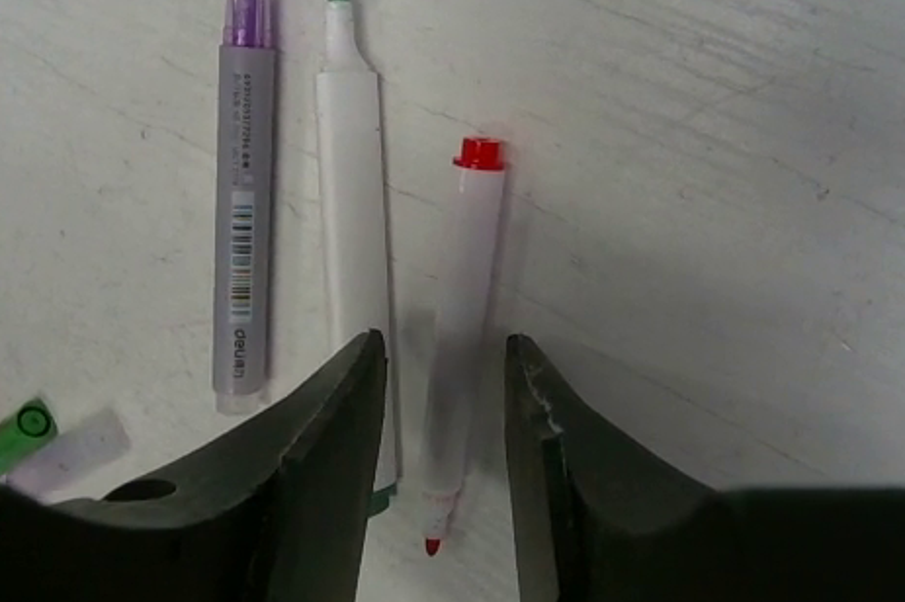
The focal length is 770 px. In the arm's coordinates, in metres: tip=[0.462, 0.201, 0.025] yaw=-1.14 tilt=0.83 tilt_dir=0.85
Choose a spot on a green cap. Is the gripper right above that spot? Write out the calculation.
Green cap: at (30, 430)
Where the gripper would land: (455, 345)
Error right in the picture: about -0.130 m
Error up in the picture: about -0.038 m
Picture right, in the arm's axes = (cos(yaw), sin(yaw)) = (cos(-1.14), sin(-1.14)) = (0.418, -0.909)
Picture up, in the arm's axes = (-sin(yaw), cos(yaw)) = (0.909, 0.418)
Move = error right * picture right + error up * picture up = -0.130 * (0.418, -0.909) + (-0.038) * (0.909, 0.418) = (-0.089, 0.102) m
Target = tip + move = (0.462, 0.201) + (-0.089, 0.102) = (0.373, 0.303) m
Length of the move = sqrt((-0.089)^2 + 0.102^2) = 0.135 m
Lined up (within 0.02 m)? 0.135 >= 0.02, so no
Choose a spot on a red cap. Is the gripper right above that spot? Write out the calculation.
Red cap: at (481, 153)
Where the gripper would land: (455, 345)
Error right in the picture: about 0.007 m
Error up in the picture: about 0.039 m
Picture right, in the arm's axes = (cos(yaw), sin(yaw)) = (cos(-1.14), sin(-1.14)) = (0.418, -0.909)
Picture up, in the arm's axes = (-sin(yaw), cos(yaw)) = (0.909, 0.418)
Move = error right * picture right + error up * picture up = 0.007 * (0.418, -0.909) + 0.039 * (0.909, 0.418) = (0.038, 0.010) m
Target = tip + move = (0.462, 0.201) + (0.038, 0.010) = (0.500, 0.211) m
Length of the move = sqrt(0.038^2 + 0.010^2) = 0.039 m
Lined up (within 0.02 m)? 0.039 >= 0.02, so no
